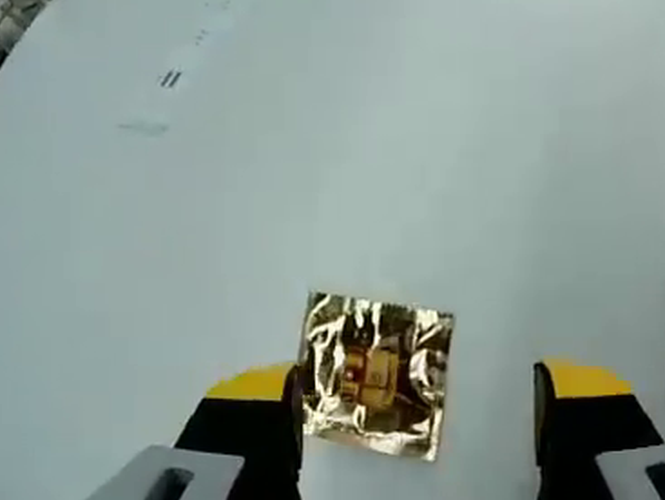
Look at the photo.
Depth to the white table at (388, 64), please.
The range from the camera to the white table at (388, 64) is 19.9 centimeters.

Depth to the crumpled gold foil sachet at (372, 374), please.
The range from the camera to the crumpled gold foil sachet at (372, 374) is 15.4 centimeters.

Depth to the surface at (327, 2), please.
The range from the camera to the surface at (327, 2) is 23.1 centimeters.

